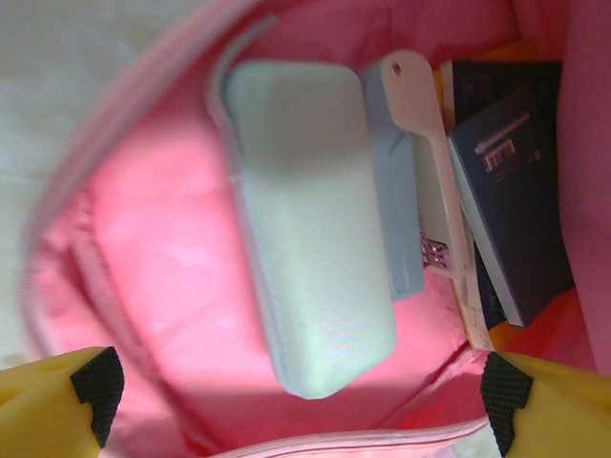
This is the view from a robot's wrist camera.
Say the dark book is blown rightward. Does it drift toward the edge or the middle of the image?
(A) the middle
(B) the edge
B
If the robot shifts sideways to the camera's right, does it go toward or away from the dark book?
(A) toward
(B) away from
A
